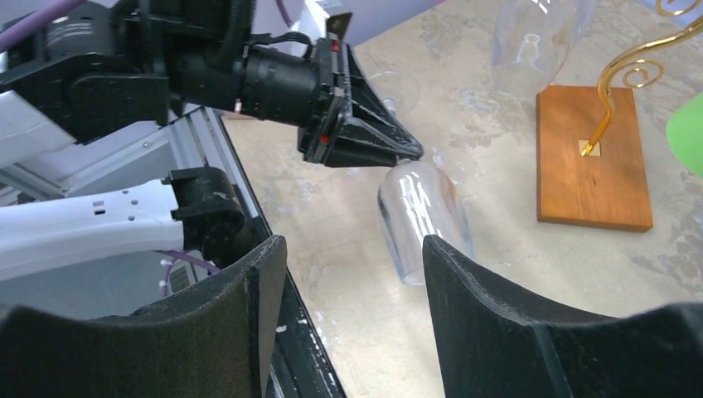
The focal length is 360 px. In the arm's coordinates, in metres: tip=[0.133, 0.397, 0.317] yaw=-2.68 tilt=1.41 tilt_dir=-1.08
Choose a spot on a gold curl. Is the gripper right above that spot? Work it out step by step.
Gold curl: pixel (623, 62)
Where the gripper would land: (402, 346)
Gap right in the picture ≈ 0.236 m
Gap up in the picture ≈ 0.227 m
Picture right, in the arm's axes = (cos(yaw), sin(yaw)) = (cos(-2.68), sin(-2.68)) = (-0.895, -0.445)
Picture up, in the arm's axes = (-sin(yaw), cos(yaw)) = (0.445, -0.895)
Move = gap right × picture right + gap up × picture up = 0.236 × (-0.895, -0.445) + 0.227 × (0.445, -0.895) = (-0.110, -0.308) m
New position = tip + move = (0.133, 0.397) + (-0.110, -0.308) = (0.023, 0.089) m
Length of the move = √((-0.110)² + (-0.308)²) = 0.327 m
Lined up (within 0.02 m)? 0.327 ≥ 0.02, so no
